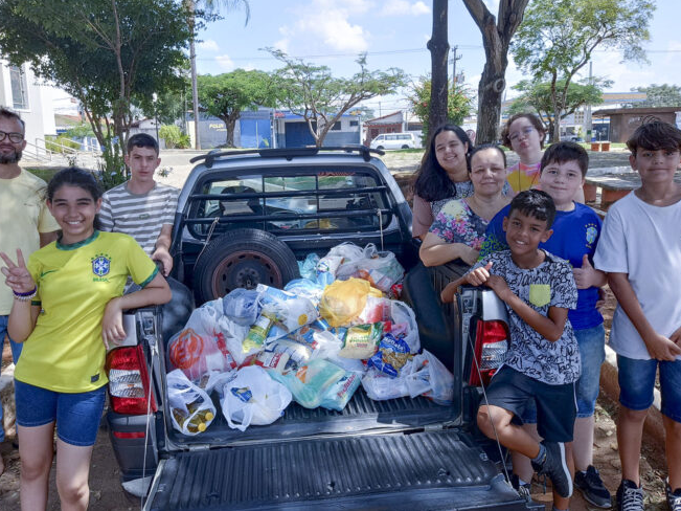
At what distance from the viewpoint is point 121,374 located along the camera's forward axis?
226 cm

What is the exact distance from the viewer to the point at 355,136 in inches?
2263

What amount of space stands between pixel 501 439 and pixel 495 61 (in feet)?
22.3

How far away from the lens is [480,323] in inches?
94.8

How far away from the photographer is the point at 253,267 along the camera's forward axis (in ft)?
11.5

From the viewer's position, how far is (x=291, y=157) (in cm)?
401

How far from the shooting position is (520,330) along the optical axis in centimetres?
247

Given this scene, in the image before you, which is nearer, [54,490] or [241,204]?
[54,490]

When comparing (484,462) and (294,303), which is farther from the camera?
(294,303)

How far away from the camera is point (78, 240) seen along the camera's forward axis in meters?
2.32

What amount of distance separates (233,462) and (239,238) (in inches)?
60.6

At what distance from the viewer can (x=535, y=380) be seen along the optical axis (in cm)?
245

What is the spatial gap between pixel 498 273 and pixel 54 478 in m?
2.87

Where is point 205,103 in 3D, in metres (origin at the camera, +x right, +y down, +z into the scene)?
(-10.54, -11.88, 42.21)

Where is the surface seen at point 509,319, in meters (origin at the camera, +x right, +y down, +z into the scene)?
(0.76, 0.29, 2.48)

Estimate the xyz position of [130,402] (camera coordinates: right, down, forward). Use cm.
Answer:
(-89, 62, 227)

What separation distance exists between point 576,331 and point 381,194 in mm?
1999

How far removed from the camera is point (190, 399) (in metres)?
2.48

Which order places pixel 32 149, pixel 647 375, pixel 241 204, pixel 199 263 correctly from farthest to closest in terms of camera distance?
pixel 32 149 → pixel 241 204 → pixel 199 263 → pixel 647 375

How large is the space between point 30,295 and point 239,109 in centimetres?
4266

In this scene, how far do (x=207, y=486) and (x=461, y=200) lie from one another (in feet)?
6.29

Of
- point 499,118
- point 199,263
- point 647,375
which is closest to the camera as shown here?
point 647,375

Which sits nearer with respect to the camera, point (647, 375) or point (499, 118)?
point (647, 375)
